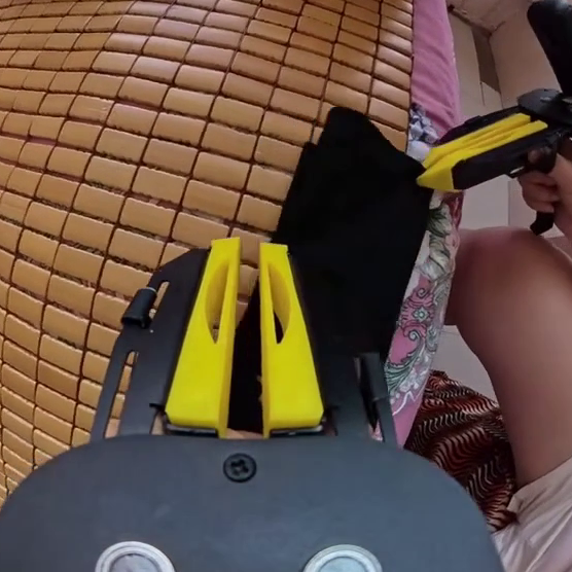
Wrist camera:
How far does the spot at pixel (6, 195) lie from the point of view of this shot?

0.182m.

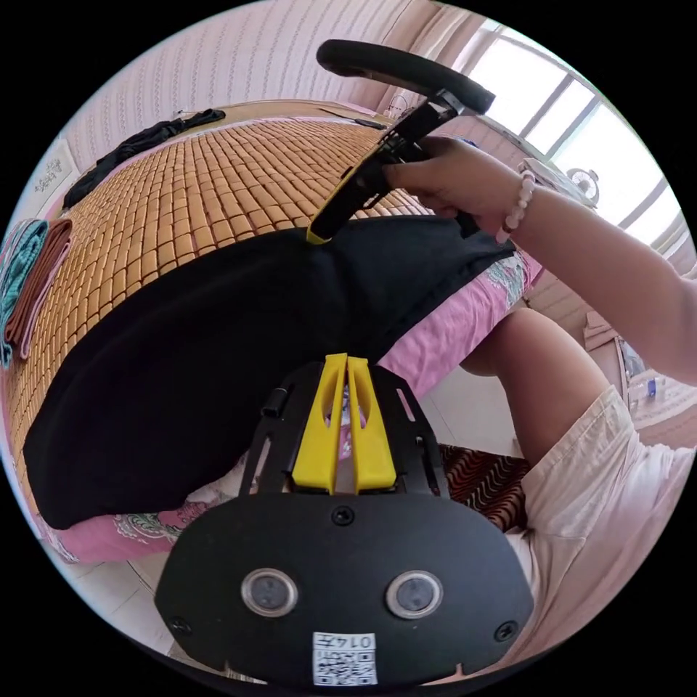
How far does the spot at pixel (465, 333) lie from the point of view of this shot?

0.288m.

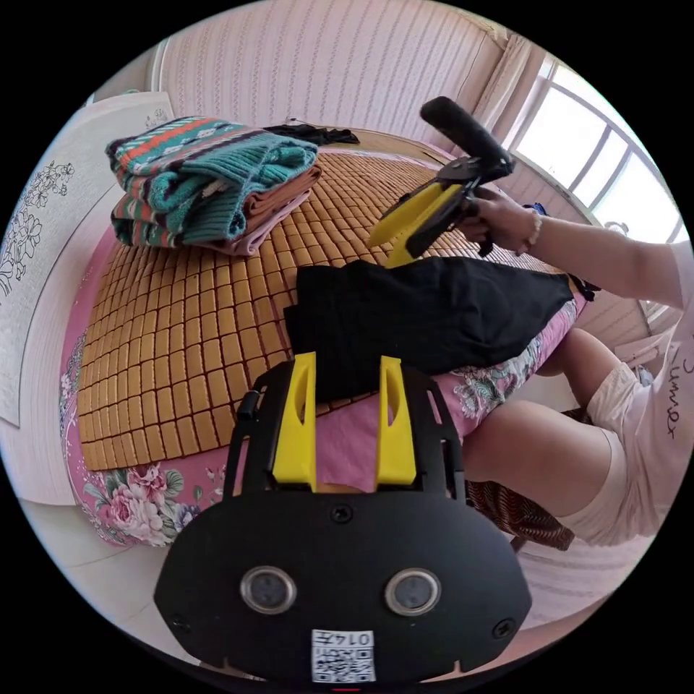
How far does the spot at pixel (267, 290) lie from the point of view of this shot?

0.281m.

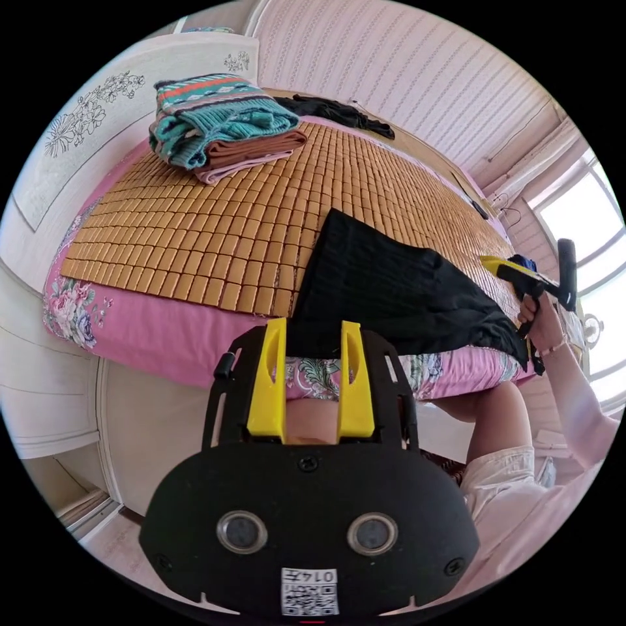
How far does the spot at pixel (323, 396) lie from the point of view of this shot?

0.287m.

